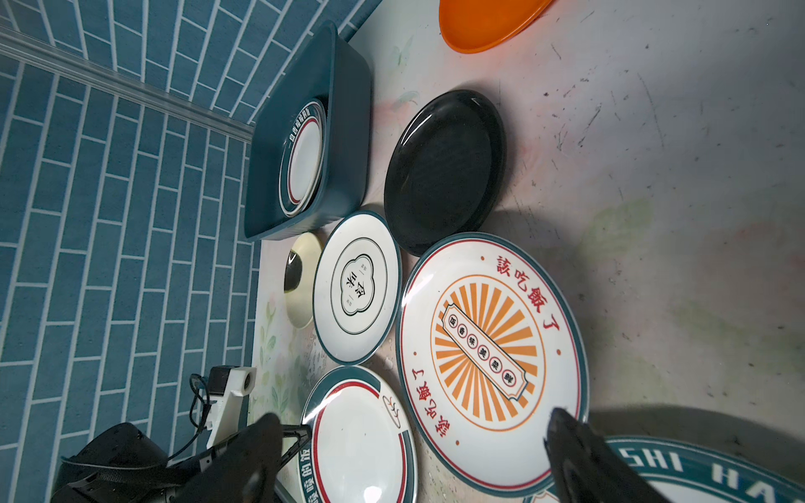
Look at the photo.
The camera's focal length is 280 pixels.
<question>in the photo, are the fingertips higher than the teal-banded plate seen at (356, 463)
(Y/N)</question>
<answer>Y</answer>
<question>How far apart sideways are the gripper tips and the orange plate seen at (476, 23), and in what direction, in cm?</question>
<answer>right 6.9 centimetres</answer>
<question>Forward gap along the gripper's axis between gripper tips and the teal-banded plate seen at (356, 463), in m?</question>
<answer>0.142 metres</answer>
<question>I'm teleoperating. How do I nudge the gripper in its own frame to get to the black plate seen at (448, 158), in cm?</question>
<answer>right 4.3 centimetres, up 4.8 centimetres, forward 23.4 centimetres</answer>
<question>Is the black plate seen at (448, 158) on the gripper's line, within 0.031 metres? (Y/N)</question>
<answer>N</answer>
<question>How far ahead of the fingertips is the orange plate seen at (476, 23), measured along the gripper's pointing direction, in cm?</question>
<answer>28.0 centimetres</answer>
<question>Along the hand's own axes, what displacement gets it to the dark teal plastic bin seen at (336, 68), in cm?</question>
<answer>left 8.4 centimetres, up 13.1 centimetres, forward 35.0 centimetres</answer>
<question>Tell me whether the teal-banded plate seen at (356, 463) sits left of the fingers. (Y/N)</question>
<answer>Y</answer>
